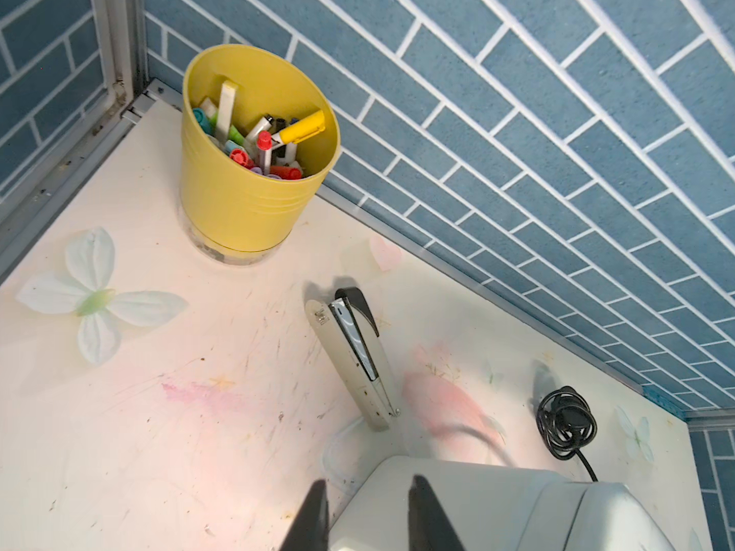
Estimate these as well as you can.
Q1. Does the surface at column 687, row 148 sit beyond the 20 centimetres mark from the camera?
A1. Yes

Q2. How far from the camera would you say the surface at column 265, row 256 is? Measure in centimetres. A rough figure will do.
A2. 39 centimetres

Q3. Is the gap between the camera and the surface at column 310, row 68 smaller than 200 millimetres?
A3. No

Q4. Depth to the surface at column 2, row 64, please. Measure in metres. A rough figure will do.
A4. 0.28 metres

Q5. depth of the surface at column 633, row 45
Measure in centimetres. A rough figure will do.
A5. 27 centimetres

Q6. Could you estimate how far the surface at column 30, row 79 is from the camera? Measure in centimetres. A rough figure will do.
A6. 31 centimetres

